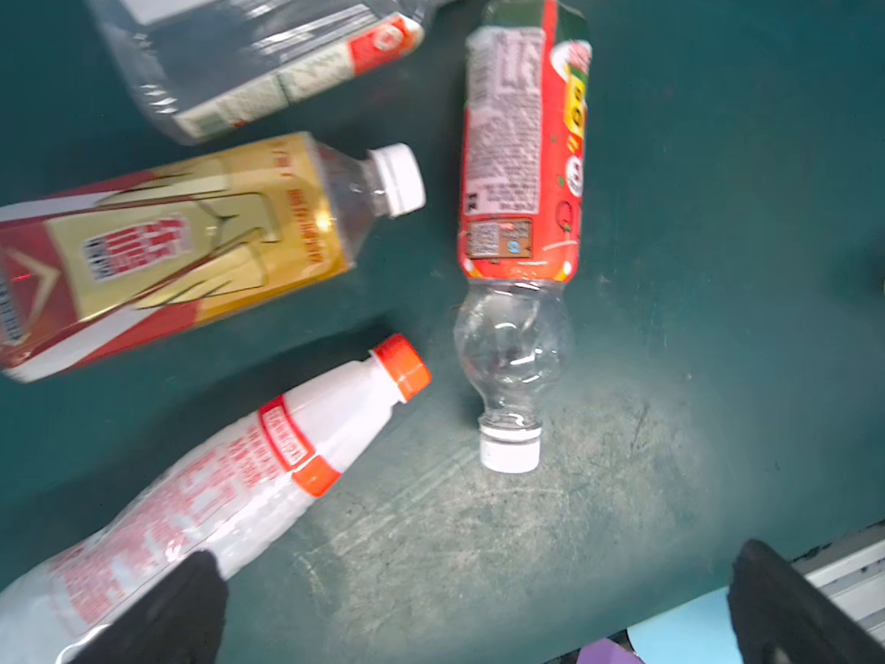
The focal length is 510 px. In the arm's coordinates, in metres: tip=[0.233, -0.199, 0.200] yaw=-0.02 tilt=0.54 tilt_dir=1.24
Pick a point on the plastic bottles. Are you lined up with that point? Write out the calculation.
Plastic bottles: pixel (523, 152)
Going straight down, the gripper lands at: (407, 391)
Gap right in the image ≈ 0.048 m
Gap up in the image ≈ 0.103 m
Image right, in the arm's axes = (cos(yaw), sin(yaw)) = (cos(-0.02), sin(-0.02)) = (1.000, -0.020)
Image up, in the arm's axes = (-sin(yaw), cos(yaw)) = (0.020, 1.000)
Move = gap right × image right + gap up × image up = 0.048 × (1.000, -0.020) + 0.103 × (0.020, 1.000) = (0.050, 0.102) m
Goal = tip + move = (0.233, -0.199) + (0.050, 0.102) = (0.283, -0.097) m
Length of the move = √(0.050² + 0.102²) = 0.114 m
Lined up (within 0.02 m)? 0.114 ≥ 0.02, so no
